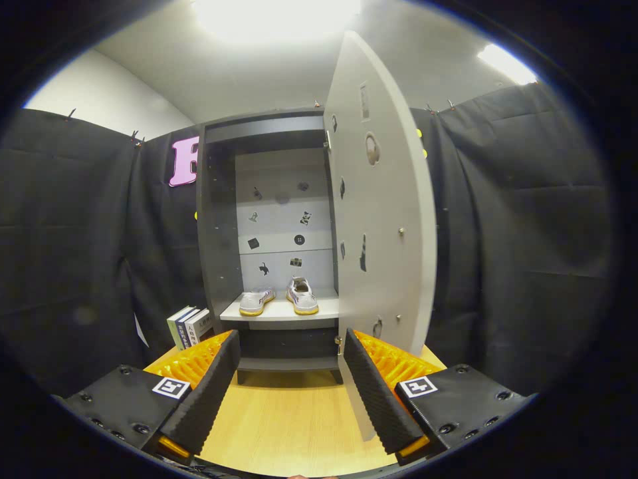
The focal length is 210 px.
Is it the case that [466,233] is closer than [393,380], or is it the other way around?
[393,380]

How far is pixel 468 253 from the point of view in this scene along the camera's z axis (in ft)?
2.65

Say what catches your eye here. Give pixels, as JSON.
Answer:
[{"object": "door", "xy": [387, 219]}, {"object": "cabinet", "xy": [214, 219]}]

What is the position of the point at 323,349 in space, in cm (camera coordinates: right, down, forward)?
(2.7, 43.9, 65.5)

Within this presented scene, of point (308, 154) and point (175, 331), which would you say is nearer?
point (175, 331)

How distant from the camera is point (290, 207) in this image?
77.2 cm

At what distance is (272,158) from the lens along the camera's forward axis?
0.76 m

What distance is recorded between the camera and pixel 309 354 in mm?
630

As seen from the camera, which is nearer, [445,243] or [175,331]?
[175,331]

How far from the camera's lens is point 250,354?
0.60 m

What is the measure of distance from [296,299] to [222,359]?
0.51 m

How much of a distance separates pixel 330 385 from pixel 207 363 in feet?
2.32

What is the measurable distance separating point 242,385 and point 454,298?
977mm

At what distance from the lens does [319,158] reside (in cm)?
77.7

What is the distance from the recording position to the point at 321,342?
0.70 m

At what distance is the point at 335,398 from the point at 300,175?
0.92 metres

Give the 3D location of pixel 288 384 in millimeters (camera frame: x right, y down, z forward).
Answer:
(-91, 583, 578)

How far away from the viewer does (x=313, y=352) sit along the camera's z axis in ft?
2.09
